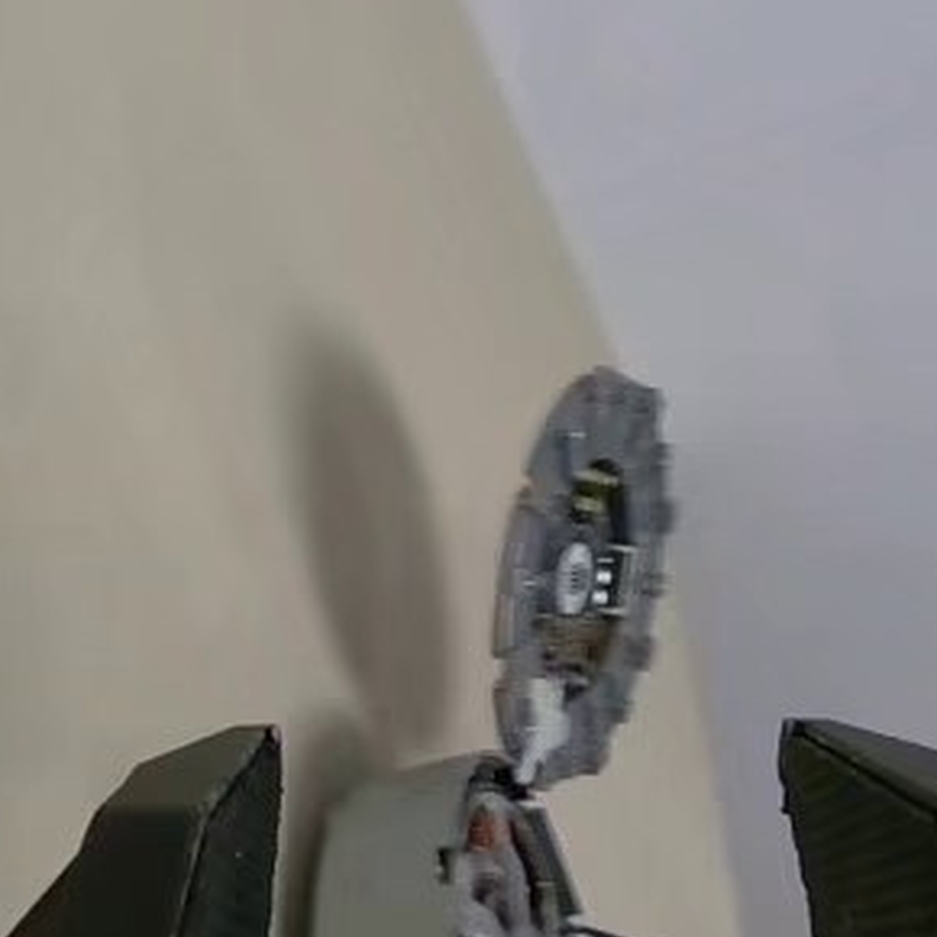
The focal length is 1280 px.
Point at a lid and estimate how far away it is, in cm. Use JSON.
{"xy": [579, 567], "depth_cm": 23.0}
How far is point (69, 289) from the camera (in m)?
0.163
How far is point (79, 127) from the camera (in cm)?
17.5
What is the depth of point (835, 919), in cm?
9.5
